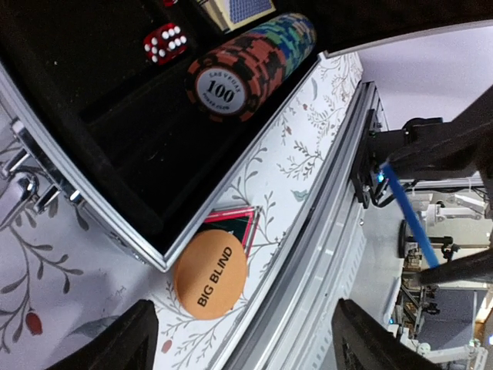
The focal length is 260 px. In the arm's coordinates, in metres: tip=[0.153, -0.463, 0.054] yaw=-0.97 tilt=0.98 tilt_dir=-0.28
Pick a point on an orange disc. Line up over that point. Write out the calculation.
Orange disc: at (211, 269)
Spot straight below the gripper: (190, 295)
Error right in the image: about 0.013 m
Error up in the image: about 0.012 m
Image right, in the arm's axes = (cos(yaw), sin(yaw)) = (cos(-0.97), sin(-0.97)) = (0.565, -0.825)
Image up, in the arm's axes = (-sin(yaw), cos(yaw)) = (0.825, 0.565)
Move = error right * image right + error up * image up = 0.013 * (0.565, -0.825) + 0.012 * (0.825, 0.565) = (0.017, -0.004) m
New position = tip + move = (0.153, -0.463) + (0.017, -0.004) = (0.170, -0.467) m
Length of the move = sqrt(0.017^2 + (-0.004)^2) = 0.017 m
Lined up before the move (within 0.02 m)? 0.017 < 0.02, so yes
